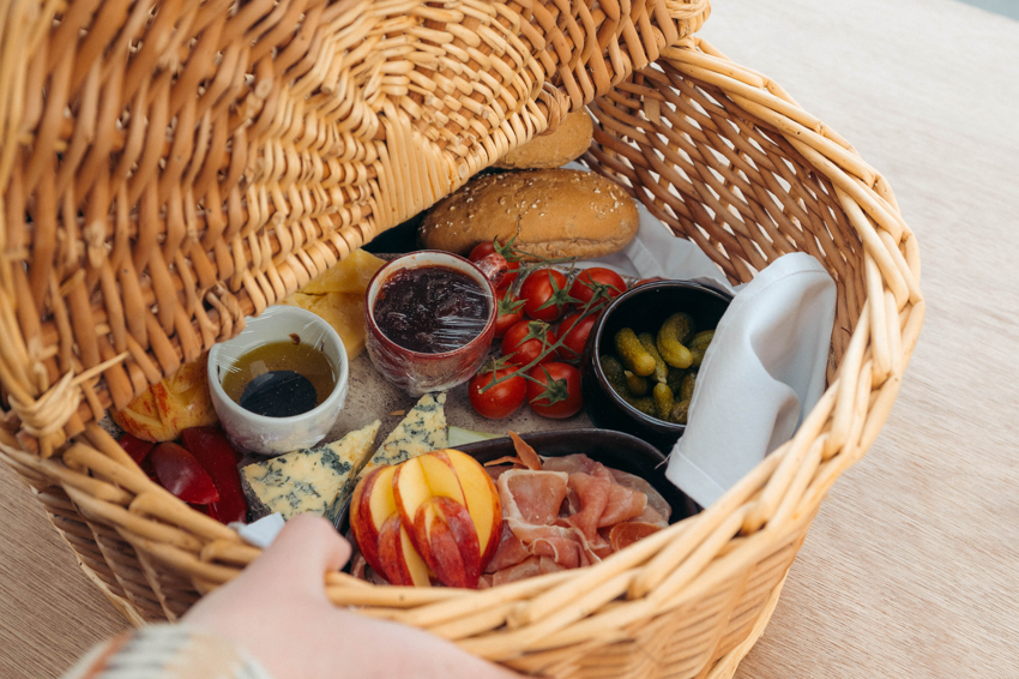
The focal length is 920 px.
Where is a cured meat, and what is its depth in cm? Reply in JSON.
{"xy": [565, 514], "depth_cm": 45.1}
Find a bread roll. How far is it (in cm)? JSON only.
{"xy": [535, 215], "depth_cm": 56.6}
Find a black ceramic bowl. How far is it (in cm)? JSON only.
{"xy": [591, 448], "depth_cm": 46.2}
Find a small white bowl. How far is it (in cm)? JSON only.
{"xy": [278, 427], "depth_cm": 45.2}
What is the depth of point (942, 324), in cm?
61.6
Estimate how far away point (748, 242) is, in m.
0.546
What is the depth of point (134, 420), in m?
0.462
